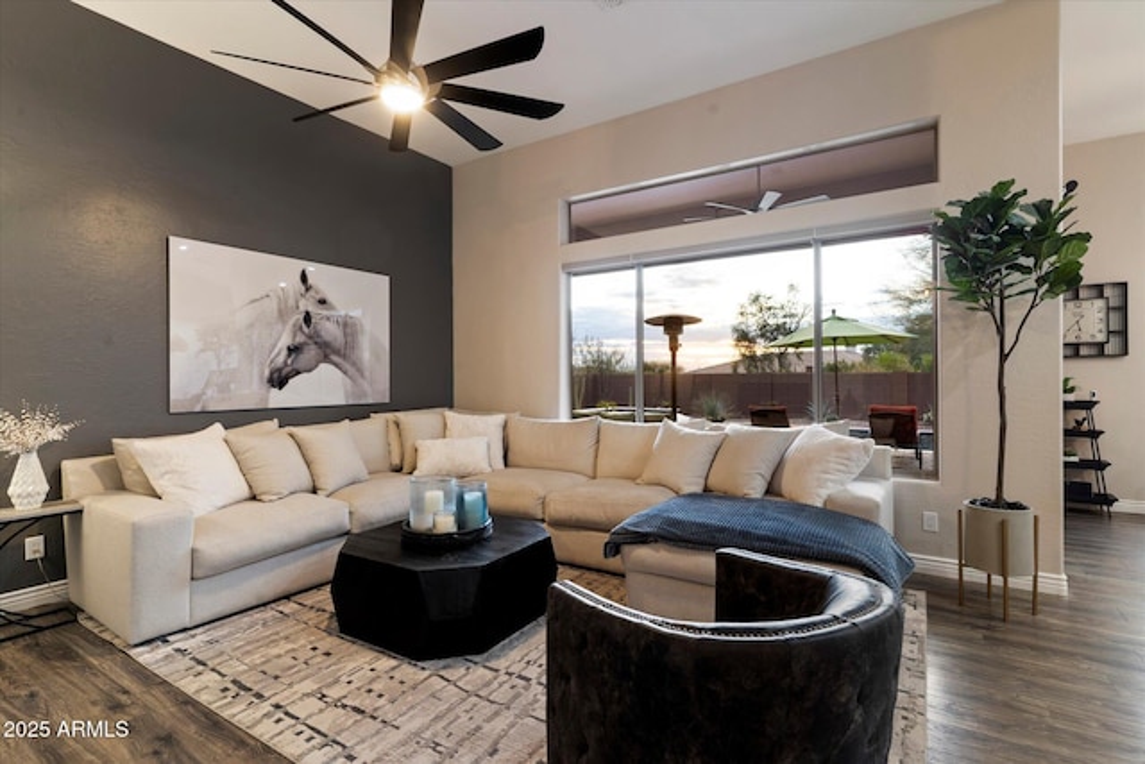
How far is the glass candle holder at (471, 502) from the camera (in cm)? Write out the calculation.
Endpoints: (472, 478), (473, 531)
True size ≈ 25.9 cm
Size in pixels = √((473 − 472)² + (531 − 478)²) = 53 px
Focal length ≈ 530 px
Distance from the camera = focal length × true size ÷ size in pixels = 530 × 25.9 ÷ 53 = 259.0 cm
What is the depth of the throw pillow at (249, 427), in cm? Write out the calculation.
Endpoints: (226, 433), (279, 423)
True size ≈ 36.3 cm
Size in pixels = √((279 − 226)² + (433 − 423)²) = 54 px
Distance from the camera = focal length × true size ÷ size in pixels = 530 × 36.3 ÷ 54 = 356.3 cm
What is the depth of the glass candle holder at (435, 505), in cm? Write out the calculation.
Endpoints: (433, 475), (433, 533)
True size ≈ 28.1 cm
Size in pixels = 533 − 475 = 58 px
Distance from the camera = focal length × true size ÷ size in pixels = 530 × 28.1 ÷ 58 = 256.8 cm
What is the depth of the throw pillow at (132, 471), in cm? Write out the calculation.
Endpoints: (123, 438), (142, 495)
True size ≈ 32.8 cm
Size in pixels = √((142 − 123)² + (495 − 438)²) = 60 px
Distance from the camera = focal length × true size ÷ size in pixels = 530 × 32.8 ÷ 60 = 289.7 cm
